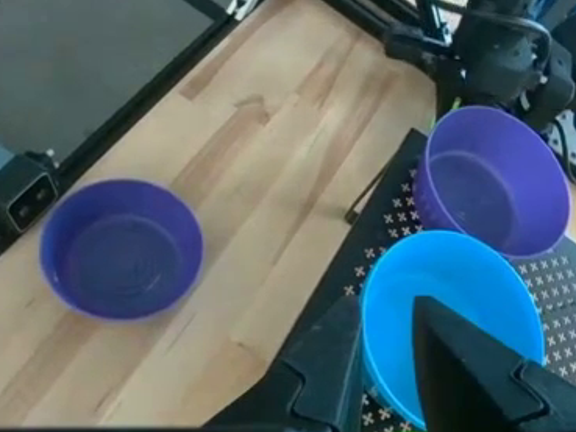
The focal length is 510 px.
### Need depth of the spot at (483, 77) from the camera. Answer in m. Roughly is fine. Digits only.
0.42

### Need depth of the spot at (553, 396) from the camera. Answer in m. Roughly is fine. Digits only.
0.06

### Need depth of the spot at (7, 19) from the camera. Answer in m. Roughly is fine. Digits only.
1.51

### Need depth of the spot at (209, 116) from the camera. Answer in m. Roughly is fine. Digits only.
0.54

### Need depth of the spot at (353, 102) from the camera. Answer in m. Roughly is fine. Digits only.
0.60

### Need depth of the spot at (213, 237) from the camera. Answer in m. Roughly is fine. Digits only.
0.48

